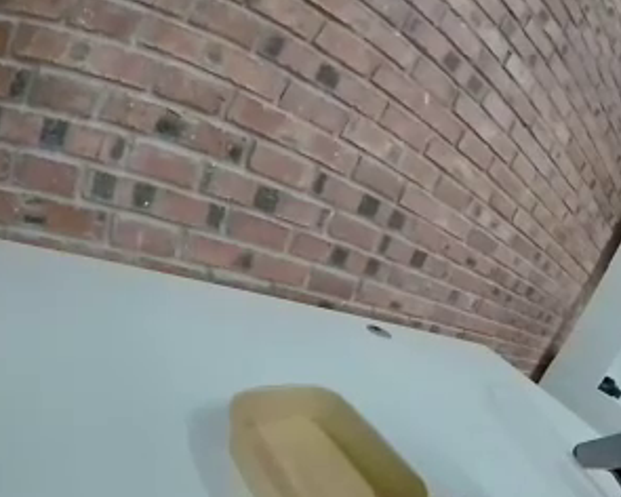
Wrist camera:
Guess how far the point at (264, 274) is from the lens.
Answer: 65.4 cm
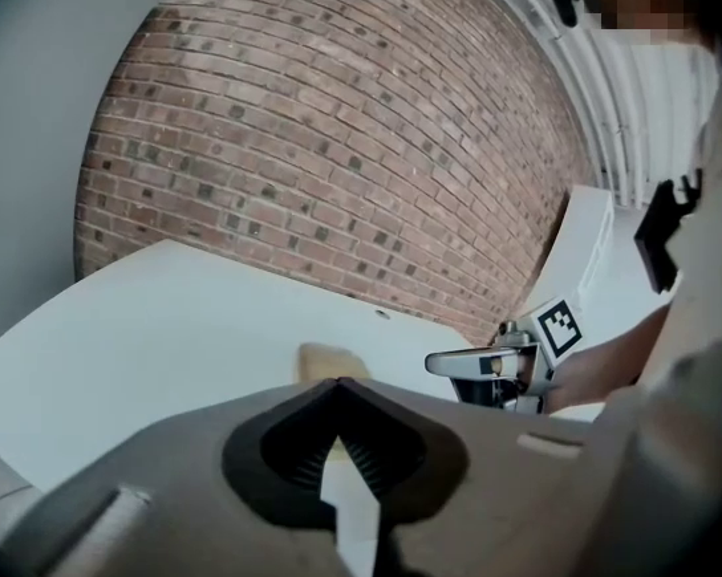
Guess how far the point at (477, 377) is from the lens.
Answer: 20.1 cm
